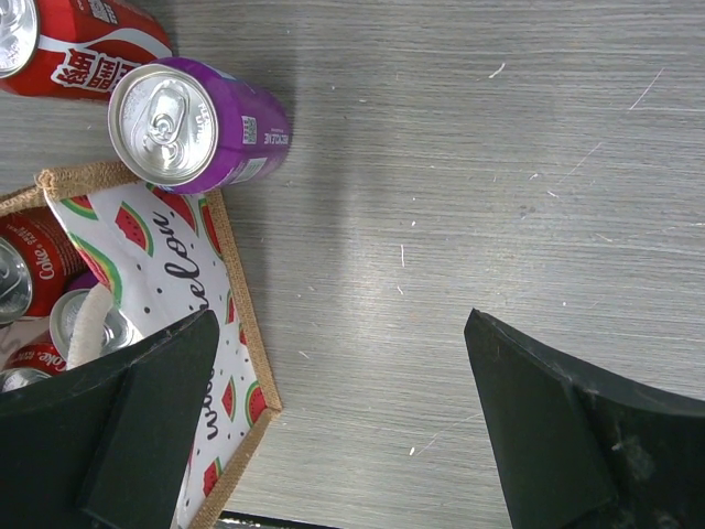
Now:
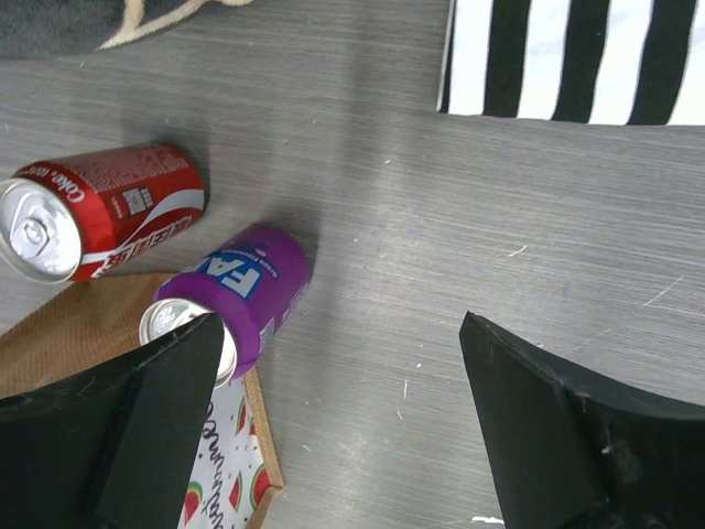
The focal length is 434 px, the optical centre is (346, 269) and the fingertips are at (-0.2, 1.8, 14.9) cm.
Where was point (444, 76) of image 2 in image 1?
out of view
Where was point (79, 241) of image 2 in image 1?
[36, 22]
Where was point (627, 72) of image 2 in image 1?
out of view
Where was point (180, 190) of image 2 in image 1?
[146, 32]
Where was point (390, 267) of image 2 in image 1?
[371, 112]
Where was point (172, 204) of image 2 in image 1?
[138, 40]
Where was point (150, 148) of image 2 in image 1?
out of view
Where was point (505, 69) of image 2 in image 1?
out of view
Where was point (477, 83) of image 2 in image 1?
out of view
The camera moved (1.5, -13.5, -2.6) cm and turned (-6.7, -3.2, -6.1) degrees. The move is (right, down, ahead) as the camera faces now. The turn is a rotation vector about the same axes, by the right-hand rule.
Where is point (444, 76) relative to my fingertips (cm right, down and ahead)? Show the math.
In image 1: out of view, so can't triangulate
Estimated depth ≈ 23.6 cm
Right of the camera = (x - centre x) · depth / focal length = (444 - 346) · 23.6 / 434 = 5.3 cm
Down from the camera = (y - centre y) · depth / focal length = (76 - 269) · 23.6 / 434 = -10.5 cm
From the fingertips = (right, down, depth) - fingertips = (5.3, -10.5, 23.6) - (-0.2, 1.8, 14.9) = (5.5, -12.3, 8.7) cm
Between the fingers? no
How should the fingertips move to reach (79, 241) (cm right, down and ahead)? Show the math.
In image 1: (36, 22)
Lens distortion: small
Without the rotation = (36, 22) rotated by (6.7, 3.2, 6.1) degrees = (79, -72)
Parallax in y = -72 - 241 = -313 px
Pixels from centre = -72 - 269 = -341 px
Depth = (focal length · move down - pixels from centre · move ahead) / parallax = (434 · (-13.5) - (-341) · (-2.6)) / (-313) = (-5859 - 886.6) / (-313) = -6745.6 / (-313) = 21.6 cm
Right of the camera = (x - centre x) · depth / focal length = (79 - 346) · 21.6 / 434 = -13.3 cm
Down from the camera = (y - centre y) · depth / focal length = (241 - 269) · 21.6 / 434 = -1.4 cm
From the fingertips = (right, down, depth) - fingertips = (-13.3, -1.4, 21.6) - (-0.2, 1.8, 14.9) = (-13.1, -3.2, 6.7) cm
Between the fingers? no
